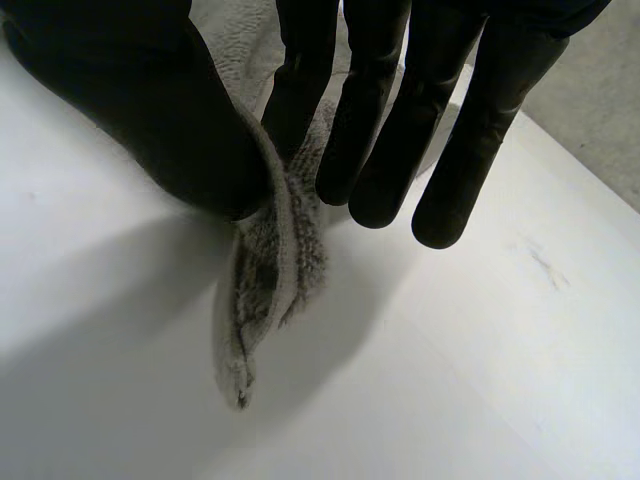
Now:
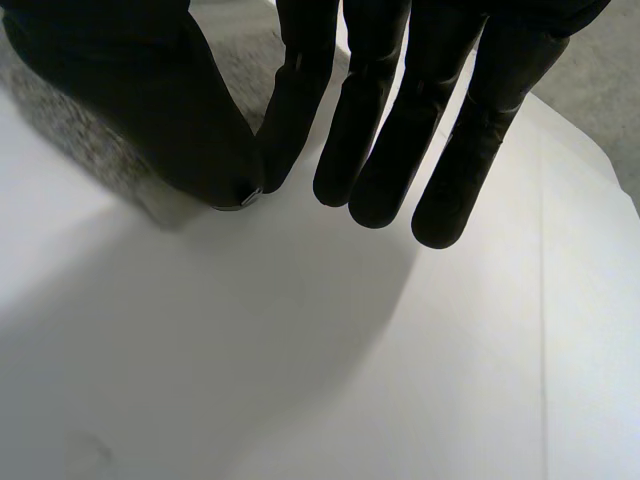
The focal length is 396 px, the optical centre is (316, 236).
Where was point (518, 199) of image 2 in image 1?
[638, 357]
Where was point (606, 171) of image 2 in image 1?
out of view
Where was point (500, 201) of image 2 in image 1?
[622, 361]
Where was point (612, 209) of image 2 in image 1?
out of view
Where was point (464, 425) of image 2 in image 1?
out of view
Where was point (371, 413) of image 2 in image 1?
out of view
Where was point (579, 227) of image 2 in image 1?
out of view
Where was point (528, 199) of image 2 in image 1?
out of view
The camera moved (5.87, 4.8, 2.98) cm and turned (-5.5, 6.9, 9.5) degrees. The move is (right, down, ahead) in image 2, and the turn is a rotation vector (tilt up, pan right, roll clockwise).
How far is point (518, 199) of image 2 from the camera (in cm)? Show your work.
In image 1: (638, 357)
Lens distortion: small
Without the rotation = (638, 357) rotated by (5.5, -6.9, -9.5) degrees = (572, 263)
Parallax in y = 263 - 199 = 64 px
Pixels from centre = 263 - 236 = 27 px
Depth = (focal length · move down - pixels from centre · move ahead) / parallax = (396 · 4.8 - 27 · 2.98) / 64 = (1900.8 - 80.46) / 64 = 1820.34 / 64 = 28.4 cm
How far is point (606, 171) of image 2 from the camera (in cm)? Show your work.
In image 1: out of view, so can't triangulate
Depth ≈ 47.7 cm
